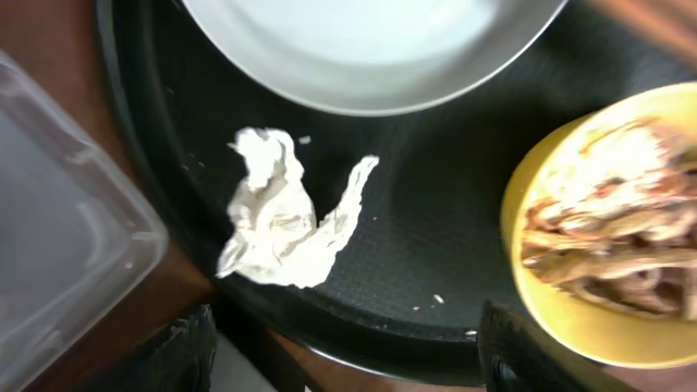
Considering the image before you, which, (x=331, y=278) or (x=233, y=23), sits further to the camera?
(x=331, y=278)

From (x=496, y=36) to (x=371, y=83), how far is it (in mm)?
61

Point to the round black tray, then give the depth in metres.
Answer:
(436, 219), 0.193 metres

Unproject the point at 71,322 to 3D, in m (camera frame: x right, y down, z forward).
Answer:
(-0.175, 0.079, 0.220)

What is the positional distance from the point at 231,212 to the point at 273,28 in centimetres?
9.0

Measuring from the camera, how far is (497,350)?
84mm

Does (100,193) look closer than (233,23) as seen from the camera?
No

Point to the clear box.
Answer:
(54, 230)

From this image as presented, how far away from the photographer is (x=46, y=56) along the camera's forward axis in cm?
18.6

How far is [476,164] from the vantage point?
0.185 metres

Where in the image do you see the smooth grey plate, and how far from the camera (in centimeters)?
(370,45), 17.1 centimeters

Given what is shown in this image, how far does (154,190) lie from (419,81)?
0.145m

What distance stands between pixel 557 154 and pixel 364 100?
8.6cm

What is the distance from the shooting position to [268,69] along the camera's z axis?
166mm

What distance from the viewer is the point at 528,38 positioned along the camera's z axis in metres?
0.152

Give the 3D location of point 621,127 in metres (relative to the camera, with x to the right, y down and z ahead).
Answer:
(0.125, -0.032, 0.161)

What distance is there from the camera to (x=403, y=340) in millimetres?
209

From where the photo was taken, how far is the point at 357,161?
0.617ft

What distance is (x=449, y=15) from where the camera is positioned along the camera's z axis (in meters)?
0.168

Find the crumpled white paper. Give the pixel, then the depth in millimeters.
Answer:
(278,219), 156 millimeters
